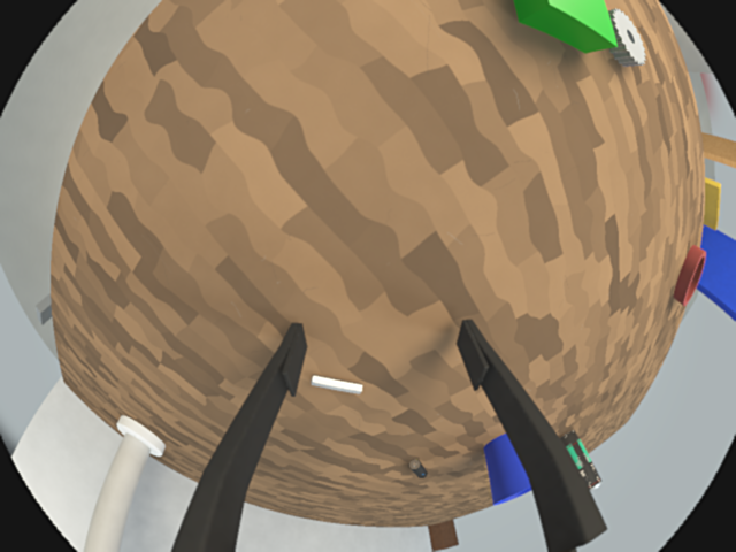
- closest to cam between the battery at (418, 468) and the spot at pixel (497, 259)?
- the spot at pixel (497, 259)
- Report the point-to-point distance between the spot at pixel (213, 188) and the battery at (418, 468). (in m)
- 0.313 meters
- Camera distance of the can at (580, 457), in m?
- 0.230 meters
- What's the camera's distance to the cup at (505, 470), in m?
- 0.185 meters
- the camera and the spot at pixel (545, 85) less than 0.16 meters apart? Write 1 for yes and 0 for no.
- 1
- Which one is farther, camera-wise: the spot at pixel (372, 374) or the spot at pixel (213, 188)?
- the spot at pixel (372, 374)
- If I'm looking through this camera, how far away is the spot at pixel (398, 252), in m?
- 0.115 meters
